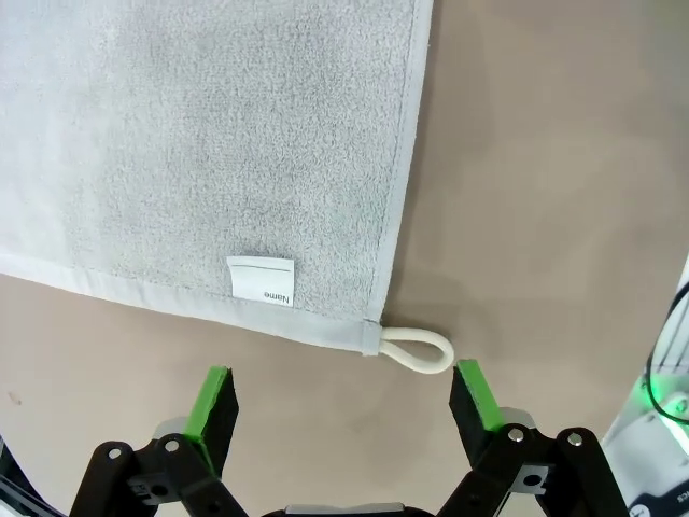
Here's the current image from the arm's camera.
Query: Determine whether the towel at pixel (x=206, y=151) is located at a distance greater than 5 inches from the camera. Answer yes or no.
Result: Yes.
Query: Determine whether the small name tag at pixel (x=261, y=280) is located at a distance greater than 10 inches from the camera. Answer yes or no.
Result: No.
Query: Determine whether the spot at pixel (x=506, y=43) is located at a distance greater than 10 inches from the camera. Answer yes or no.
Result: No.
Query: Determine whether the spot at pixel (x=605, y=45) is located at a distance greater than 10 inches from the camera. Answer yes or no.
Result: No.
